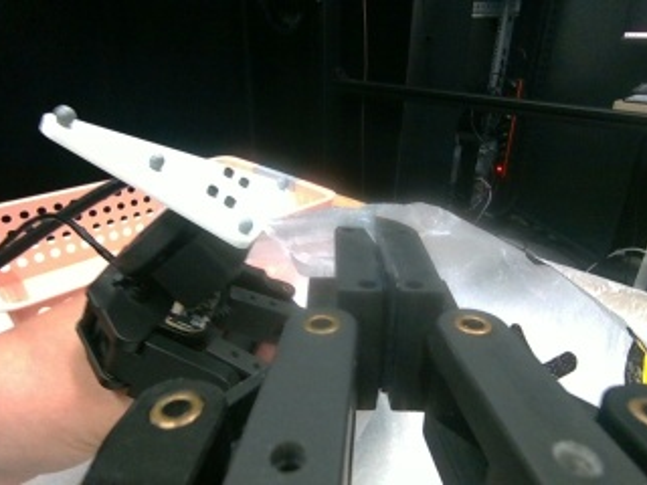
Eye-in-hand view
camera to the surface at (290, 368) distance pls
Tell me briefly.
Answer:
Along the camera's viewing axis, the surface at (290, 368) is 0.2 ft out.
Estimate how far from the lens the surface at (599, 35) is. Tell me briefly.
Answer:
From the lens, the surface at (599, 35) is about 5.1 ft away.
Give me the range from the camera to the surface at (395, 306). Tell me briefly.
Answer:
In this image, the depth of the surface at (395, 306) is roughly 0.3 ft.
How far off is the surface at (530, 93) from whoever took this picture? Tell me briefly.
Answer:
The camera is separated from the surface at (530, 93) by 6.0 ft.
